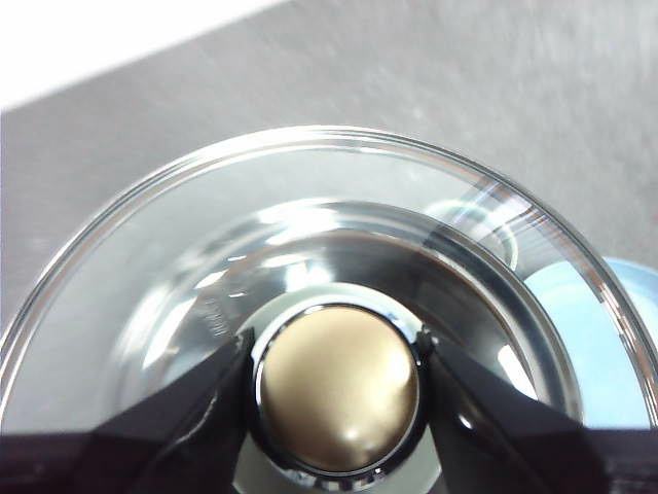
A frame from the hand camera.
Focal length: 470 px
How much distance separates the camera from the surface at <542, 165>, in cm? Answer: That's 50.5cm.
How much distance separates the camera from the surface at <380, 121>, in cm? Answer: That's 54.0cm.
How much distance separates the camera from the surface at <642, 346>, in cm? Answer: That's 15.0cm.
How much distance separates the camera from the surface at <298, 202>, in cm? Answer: That's 18.6cm.
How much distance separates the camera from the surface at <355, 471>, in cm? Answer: That's 9.7cm.
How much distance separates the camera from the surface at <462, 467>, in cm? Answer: That's 9.4cm.
